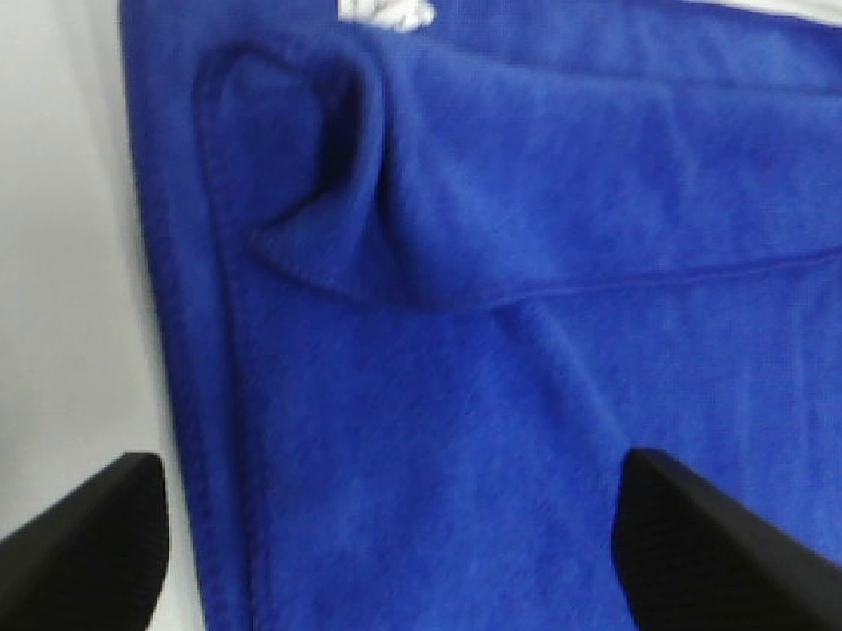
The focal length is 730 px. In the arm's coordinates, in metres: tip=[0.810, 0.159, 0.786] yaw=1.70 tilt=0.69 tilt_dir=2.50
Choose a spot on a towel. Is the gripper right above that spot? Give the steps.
Towel: at (513, 434)
Where the gripper would land: (257, 468)
Gap right in the image ~ 0.077 m
Gap up in the image ~ 0.006 m
Image right, in the arm's axes = (cos(yaw), sin(yaw)) = (cos(1.70), sin(1.70)) = (-0.129, 0.992)
Image up, in the arm's axes = (-sin(yaw), cos(yaw)) = (-0.992, -0.129)
Move = gap right * image right + gap up * image up = 0.077 * (-0.129, 0.992) + 0.006 * (-0.992, -0.129) = (-0.016, 0.076) m
New position = tip + move = (0.810, 0.159) + (-0.016, 0.076) = (0.794, 0.235) m
Length of the move = sqrt((-0.016)**2 + 0.076**2) = 0.078 m
Lined up (within 0.02 m)? 0.078 >= 0.02, so no
